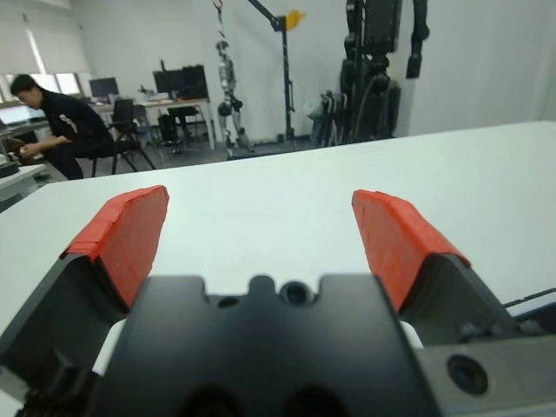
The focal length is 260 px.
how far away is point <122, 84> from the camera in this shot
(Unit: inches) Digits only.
143.6

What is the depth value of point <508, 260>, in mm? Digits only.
246

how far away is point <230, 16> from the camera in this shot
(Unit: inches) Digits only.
104.2

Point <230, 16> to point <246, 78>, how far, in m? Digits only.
0.586

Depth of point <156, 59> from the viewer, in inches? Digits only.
136.5

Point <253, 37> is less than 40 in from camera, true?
No

